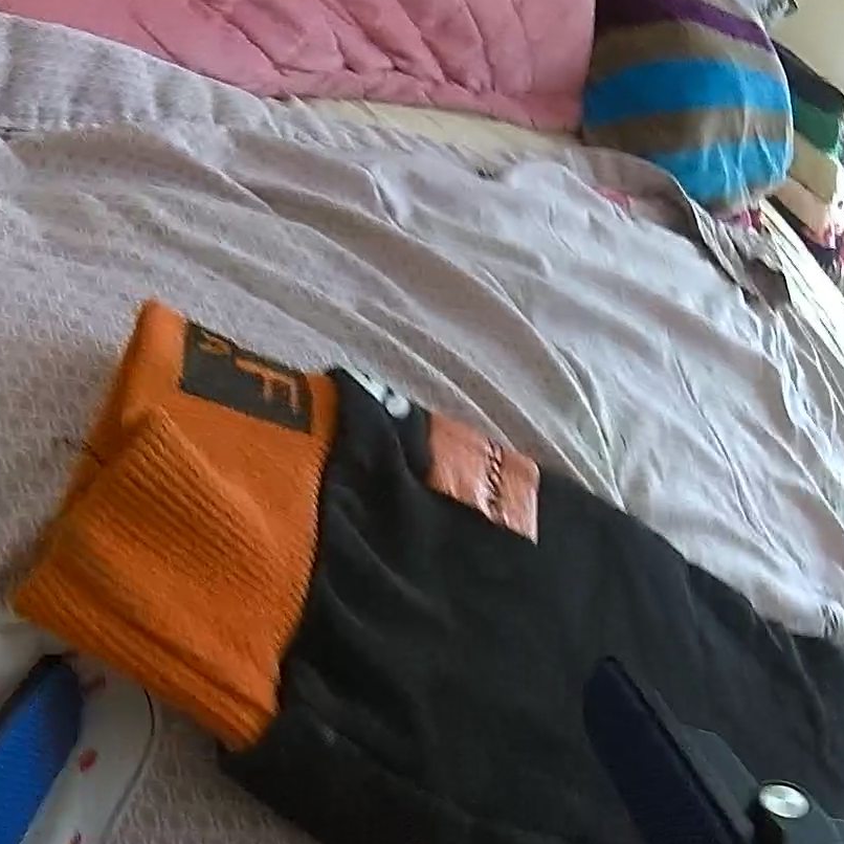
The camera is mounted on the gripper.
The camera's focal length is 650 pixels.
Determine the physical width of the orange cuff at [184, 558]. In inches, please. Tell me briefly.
A grasp on the orange cuff at [184, 558] requires a jaw opening of about 2.0 inches.
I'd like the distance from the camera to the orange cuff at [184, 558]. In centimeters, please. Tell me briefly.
In camera coordinates, the orange cuff at [184, 558] has a depth of 11.0 centimeters.
